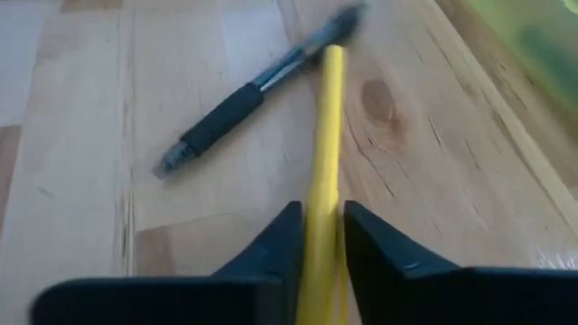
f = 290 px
Find the depth of pixel (211, 83).
=> 0.112 meters
Find the depth of pixel (275, 39).
=> 0.126 meters
Find the depth of pixel (398, 261).
=> 0.062 meters
